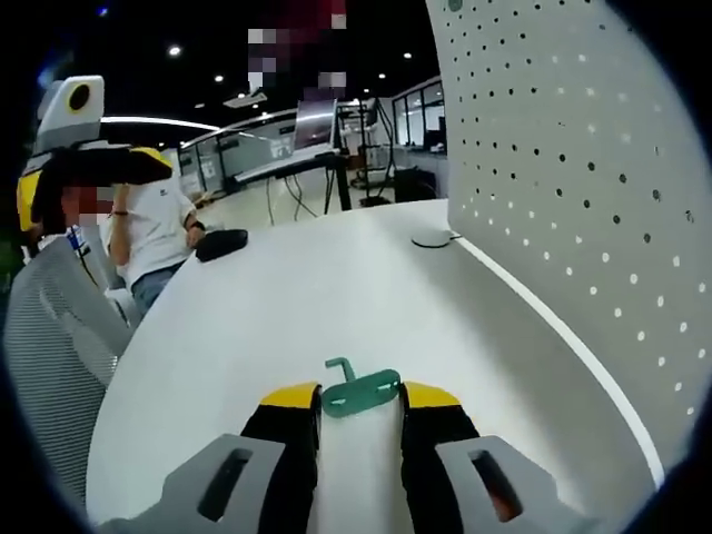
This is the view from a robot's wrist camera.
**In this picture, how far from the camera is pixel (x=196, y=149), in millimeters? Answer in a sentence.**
In this image, the depth of pixel (x=196, y=149) is roughly 4443 mm.

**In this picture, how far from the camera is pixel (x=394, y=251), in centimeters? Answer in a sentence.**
Seen from the camera, pixel (x=394, y=251) lies at a depth of 27.5 cm.

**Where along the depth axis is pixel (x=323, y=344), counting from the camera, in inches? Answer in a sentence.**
In this image, the depth of pixel (x=323, y=344) is roughly 6.5 in.

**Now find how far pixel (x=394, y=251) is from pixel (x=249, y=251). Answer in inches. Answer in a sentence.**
The estimated distance from pixel (x=394, y=251) to pixel (x=249, y=251) is 8.5 in.

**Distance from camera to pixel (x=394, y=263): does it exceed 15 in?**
nope

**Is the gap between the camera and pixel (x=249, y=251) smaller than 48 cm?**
yep

